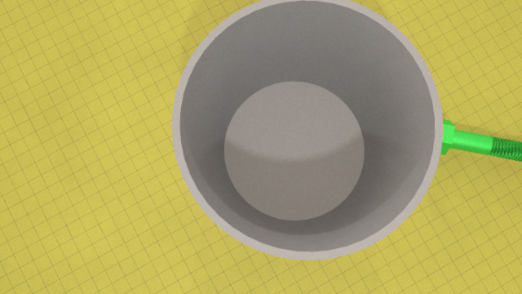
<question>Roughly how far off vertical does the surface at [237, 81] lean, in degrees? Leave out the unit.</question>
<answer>9</answer>
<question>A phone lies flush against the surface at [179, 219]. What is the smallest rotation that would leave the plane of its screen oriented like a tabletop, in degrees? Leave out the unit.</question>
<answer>0</answer>
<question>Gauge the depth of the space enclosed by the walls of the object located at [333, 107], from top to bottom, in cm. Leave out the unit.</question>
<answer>11.9</answer>
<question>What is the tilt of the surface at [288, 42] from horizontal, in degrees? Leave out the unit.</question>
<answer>82</answer>
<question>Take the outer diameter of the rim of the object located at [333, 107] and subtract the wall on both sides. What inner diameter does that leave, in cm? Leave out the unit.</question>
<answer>15.0</answer>
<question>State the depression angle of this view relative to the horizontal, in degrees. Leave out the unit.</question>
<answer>82</answer>
